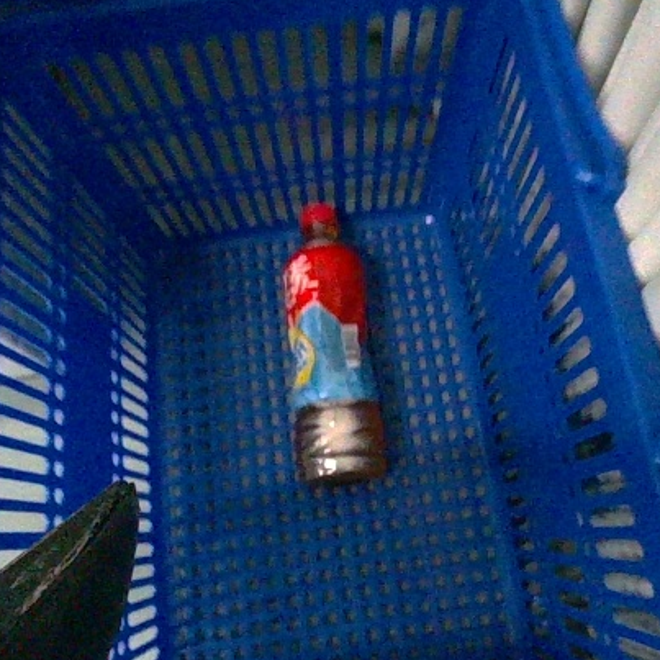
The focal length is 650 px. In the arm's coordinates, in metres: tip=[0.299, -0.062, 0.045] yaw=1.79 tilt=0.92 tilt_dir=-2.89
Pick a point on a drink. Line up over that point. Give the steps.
Drink: at (339, 434)
Spot straight below the gripper: (378, 604)
Gap right in the image ≈ -0.027 m
Gap up in the image ≈ 0.112 m
Image right, in the arm's axes = (cos(yaw), sin(yaw)) = (cos(1.79), sin(1.79)) = (-0.217, 0.976)
Image up, in the arm's axes = (-sin(yaw), cos(yaw)) = (-0.976, -0.217)
Move = gap right × image right + gap up × image up = -0.027 × (-0.217, 0.976) + 0.112 × (-0.976, -0.217) = (-0.103, -0.051) m
New position = tip + move = (0.299, -0.062) + (-0.103, -0.051) = (0.196, -0.113) m
Distance to move = √((-0.103)² + (-0.051)²) = 0.115 m
Lined up to begin with (within 0.02 m)? 0.115 ≥ 0.02, so no
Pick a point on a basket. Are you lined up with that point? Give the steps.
Basket: at (140, 125)
Spot straight below the gripper: (378, 604)
Gap right in the image ≈ -0.156 m
Gap up in the image ≈ 0.285 m
Image right, in the arm's axes = (cos(yaw), sin(yaw)) = (cos(1.79), sin(1.79)) = (-0.217, 0.976)
Image up, in the arm's axes = (-sin(yaw), cos(yaw)) = (-0.976, -0.217)
Move = gap right × image right + gap up × image up = -0.156 × (-0.217, 0.976) + 0.285 × (-0.976, -0.217) = (-0.244, -0.214) m
New position = tip + move = (0.299, -0.062) + (-0.244, -0.214) = (0.055, -0.276) m
Distance to move = √((-0.244)² + (-0.214)²) = 0.325 m
Lined up (within 0.02 m)? 0.325 ≥ 0.02, so no
